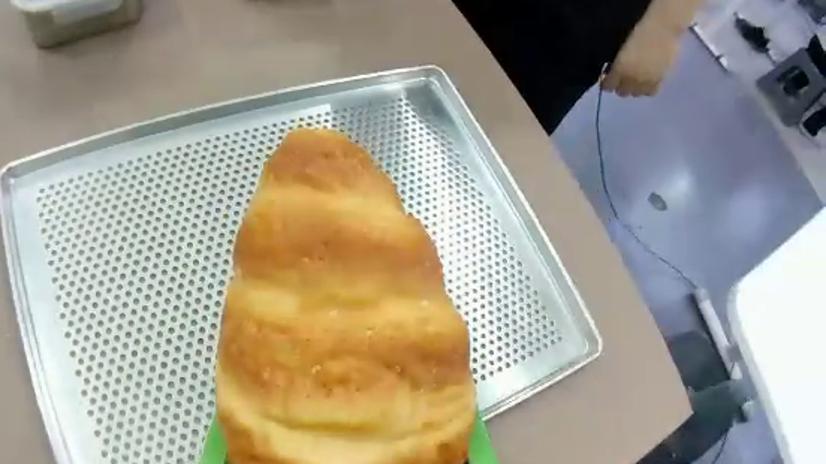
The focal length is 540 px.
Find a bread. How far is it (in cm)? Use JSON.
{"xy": [349, 401], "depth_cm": 10.3}
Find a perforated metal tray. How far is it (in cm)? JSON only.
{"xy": [118, 220], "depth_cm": 37.2}
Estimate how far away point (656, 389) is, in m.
0.420
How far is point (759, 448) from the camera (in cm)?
143.9
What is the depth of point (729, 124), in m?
2.180
